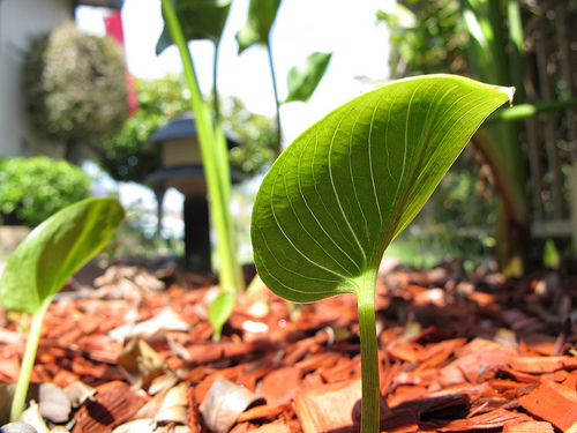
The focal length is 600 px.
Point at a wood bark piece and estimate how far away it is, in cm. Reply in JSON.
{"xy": [280, 385], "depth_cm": 36.2}
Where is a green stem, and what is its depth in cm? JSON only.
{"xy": [28, 361], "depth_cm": 31.6}
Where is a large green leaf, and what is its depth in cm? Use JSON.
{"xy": [360, 181], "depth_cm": 22.5}
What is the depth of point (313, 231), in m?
0.234
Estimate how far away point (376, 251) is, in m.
0.237
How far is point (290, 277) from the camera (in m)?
0.240
